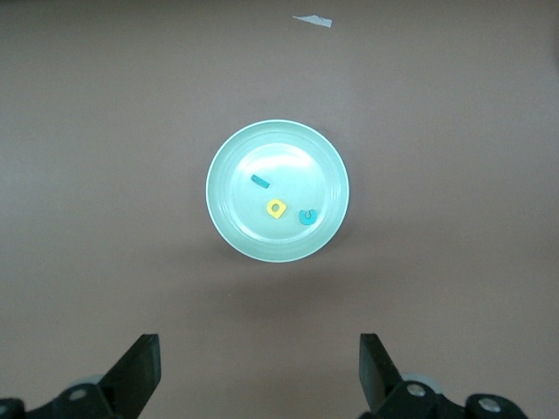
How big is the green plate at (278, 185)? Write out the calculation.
Actual span: about 19.8 cm
Edge pixels: (245, 127), (309, 254)
Apparent span = sqrt((309 - 245)^2 + (254 - 127)^2) = 142 px
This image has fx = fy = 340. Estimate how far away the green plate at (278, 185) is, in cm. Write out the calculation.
Depth = focal length * actual span / apparent span = 340 * 19.8 / 142 = 47.4 cm
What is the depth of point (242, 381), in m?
0.521
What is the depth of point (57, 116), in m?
0.484
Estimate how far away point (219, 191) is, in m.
0.476
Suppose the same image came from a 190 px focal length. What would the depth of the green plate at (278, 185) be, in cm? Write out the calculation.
Depth = focal length * actual span / apparent span = 190 * 19.8 / 142 = 26.5 cm
